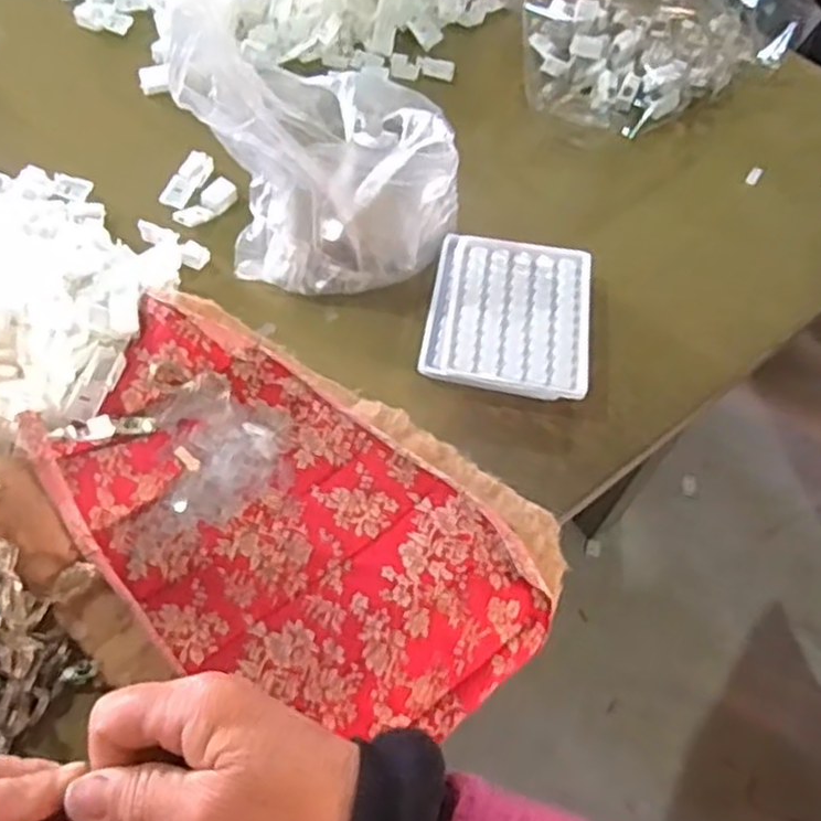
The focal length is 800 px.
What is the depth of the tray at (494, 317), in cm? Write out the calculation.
Endpoints: (425, 320), (590, 319)
Real size: about 11.5 cm
Size in pixels = sqrt((590 - 425)^2 + (320 - 319)^2) = 165 px
Depth = focal length * real size / size in pixels = 800 * 11.5 / 165 = 55.8 cm
